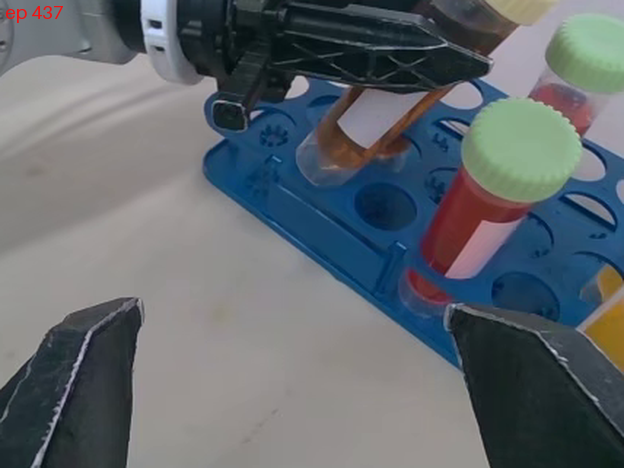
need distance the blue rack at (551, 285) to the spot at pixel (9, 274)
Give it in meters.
0.237
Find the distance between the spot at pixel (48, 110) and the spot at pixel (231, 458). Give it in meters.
0.216
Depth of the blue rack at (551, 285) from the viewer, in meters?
0.252
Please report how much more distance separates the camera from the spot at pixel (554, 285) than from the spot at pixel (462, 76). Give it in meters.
0.045
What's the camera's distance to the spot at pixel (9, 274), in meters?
0.246
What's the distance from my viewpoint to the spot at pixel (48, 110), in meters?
0.311
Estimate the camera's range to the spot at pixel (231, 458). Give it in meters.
0.221
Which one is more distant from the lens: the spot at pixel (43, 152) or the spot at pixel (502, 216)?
spot at pixel (43, 152)
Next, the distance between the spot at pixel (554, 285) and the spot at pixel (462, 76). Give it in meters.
0.102
